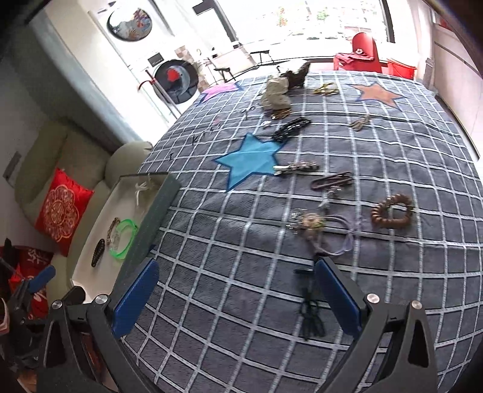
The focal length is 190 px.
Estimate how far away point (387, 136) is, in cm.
20.6
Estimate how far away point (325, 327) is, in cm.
13.0
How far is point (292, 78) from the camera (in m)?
0.336
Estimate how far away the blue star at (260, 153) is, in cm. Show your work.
Real size: about 9.0 cm
Opposite edges: (230, 168), (281, 144)
Size in pixels = sqrt((281 - 230)^2 + (168 - 144)^2) = 56 px
Depth = focal length * real size / size in pixels = 190 * 9.0 / 56 = 30.5 cm
